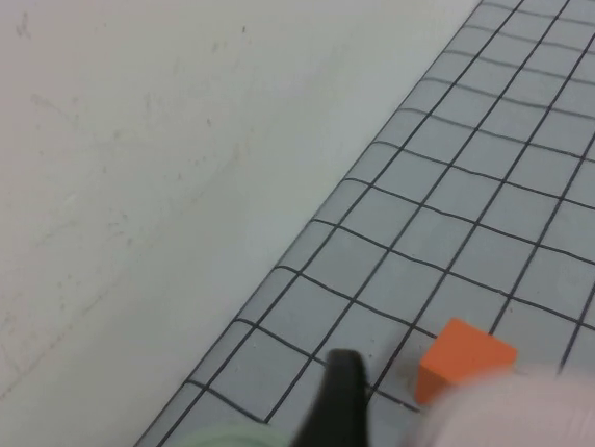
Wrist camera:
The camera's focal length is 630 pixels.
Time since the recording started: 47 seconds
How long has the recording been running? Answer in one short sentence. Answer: The recording has been running for 47 seconds.
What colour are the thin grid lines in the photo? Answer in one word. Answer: Black
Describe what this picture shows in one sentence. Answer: A small orange block sits on a grey surface marked with a dark grid, beside a plain white surface, with blurry objects along the bottom edge.
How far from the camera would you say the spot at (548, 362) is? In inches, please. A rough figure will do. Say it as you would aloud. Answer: fifteen inches
